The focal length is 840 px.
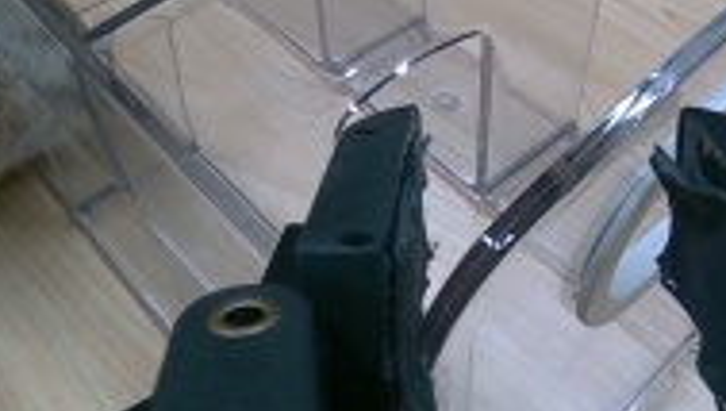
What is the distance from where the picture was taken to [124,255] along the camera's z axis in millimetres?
257

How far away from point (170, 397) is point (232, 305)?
11mm

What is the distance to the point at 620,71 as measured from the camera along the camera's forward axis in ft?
0.990

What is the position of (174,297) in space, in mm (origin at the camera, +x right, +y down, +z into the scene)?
(-51, 25, 244)

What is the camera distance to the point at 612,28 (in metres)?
0.316

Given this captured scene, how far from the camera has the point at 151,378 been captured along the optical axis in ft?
0.774

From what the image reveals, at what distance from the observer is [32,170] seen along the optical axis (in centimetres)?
28.0

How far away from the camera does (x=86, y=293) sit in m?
0.253

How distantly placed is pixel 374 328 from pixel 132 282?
0.191 meters

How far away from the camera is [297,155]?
0.914 feet

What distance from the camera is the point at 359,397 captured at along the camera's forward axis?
0.254ft

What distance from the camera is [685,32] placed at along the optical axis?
0.314 m

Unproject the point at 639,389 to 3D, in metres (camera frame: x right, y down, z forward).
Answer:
(0.075, 0.050, 0.224)

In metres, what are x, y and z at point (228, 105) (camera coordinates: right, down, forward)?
(-0.045, -0.035, 0.292)
